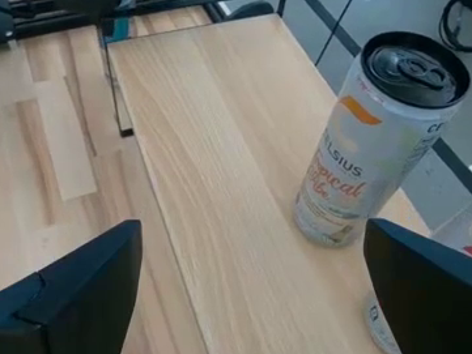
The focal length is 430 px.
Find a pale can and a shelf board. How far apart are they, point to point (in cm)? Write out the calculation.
Pale can: at (371, 139), depth ≈ 21.9 cm
Shelf board: at (195, 148), depth ≈ 36.7 cm
Difference across the image ≈ 9.9 cm
Depth difference = 36.7 − 21.9 = 14.8 cm
Distance = √(difference across the image² + depth difference²) = √(9.9² + 14.8²) = 17.8 cm
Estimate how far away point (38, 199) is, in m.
0.49
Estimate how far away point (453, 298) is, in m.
0.07
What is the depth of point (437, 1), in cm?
229.9
